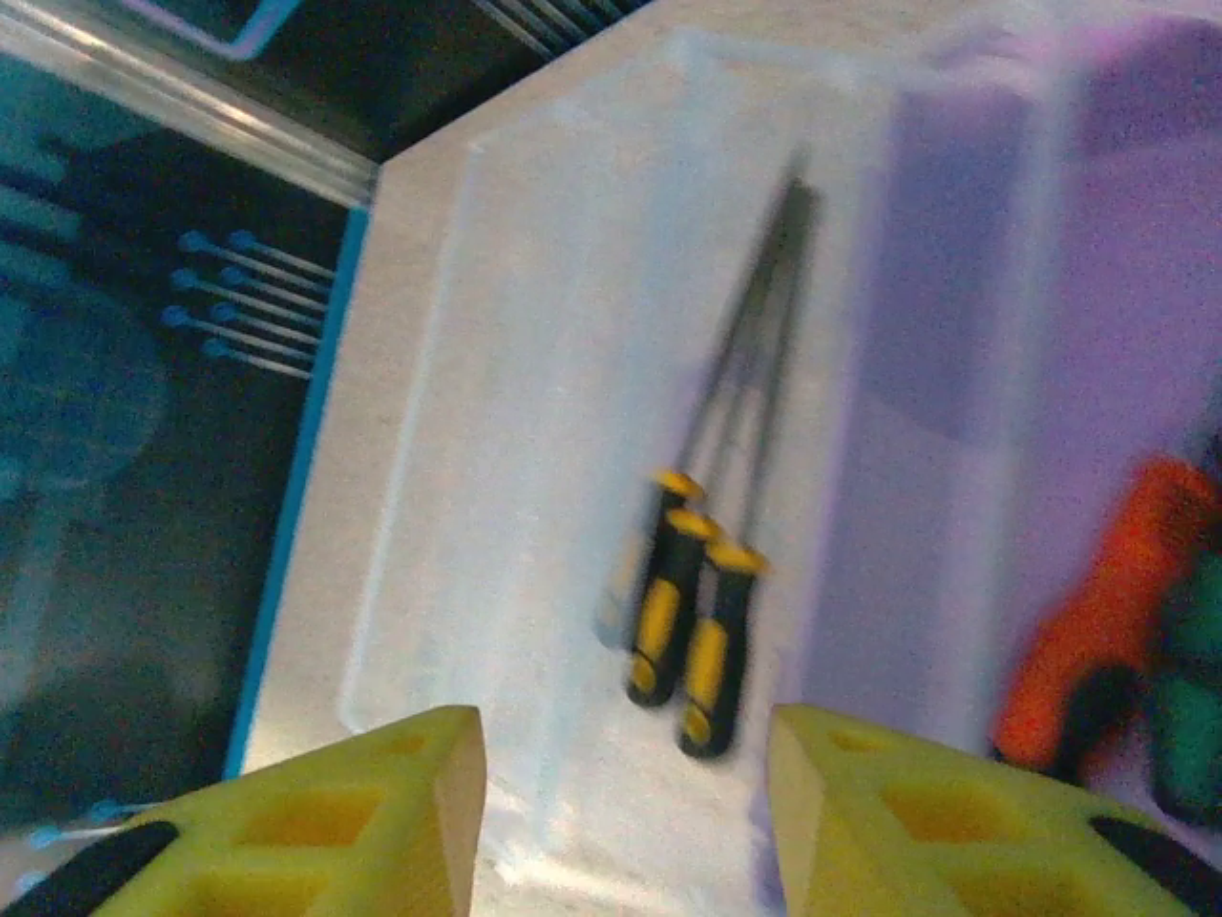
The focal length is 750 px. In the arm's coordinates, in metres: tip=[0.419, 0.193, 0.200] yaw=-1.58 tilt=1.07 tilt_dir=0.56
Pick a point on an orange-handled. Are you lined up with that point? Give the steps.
Orange-handled: pixel (1072, 698)
Spot straight below the gripper: (1043, 746)
Gap right in the picture ~ 0.009 m
Gap up in the picture ~ 0.012 m
Picture right, in the arm's axes = (cos(yaw), sin(yaw)) = (cos(-1.58), sin(-1.58)) = (-0.009, -1.000)
Picture up, in the arm's axes = (-sin(yaw), cos(yaw)) = (1.000, -0.009)
Move = gap right * picture right + gap up * picture up = 0.009 * (-0.009, -1.000) + 0.012 * (1.000, -0.009) = (0.012, -0.009) m
New position = tip + move = (0.419, 0.193) + (0.012, -0.009) = (0.431, 0.184) m
Length of the move = sqrt(0.012**2 + (-0.009)**2) = 0.015 m
Lined up (within 0.02 m)? 0.015 < 0.02, so yes
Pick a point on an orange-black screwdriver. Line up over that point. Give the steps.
Orange-black screwdriver: pixel (718, 654)
Spot straight below the gripper: (1043, 746)
Gap right in the picture ~ -0.063 m
Gap up in the picture ~ 0.025 m
Picture right, in the arm's axes = (cos(yaw), sin(yaw)) = (cos(-1.58), sin(-1.58)) = (-0.009, -1.000)
Picture up, in the arm's axes = (-sin(yaw), cos(yaw)) = (1.000, -0.009)
Move = gap right * picture right + gap up * picture up = -0.063 * (-0.009, -1.000) + 0.025 * (1.000, -0.009) = (0.026, 0.063) m
New position = tip + move = (0.419, 0.193) + (0.026, 0.063) = (0.445, 0.256) m
Length of the move = sqrt(0.026**2 + 0.063**2) = 0.068 m
Already lined up (within 0.02 m)? 0.068 >= 0.02, so no
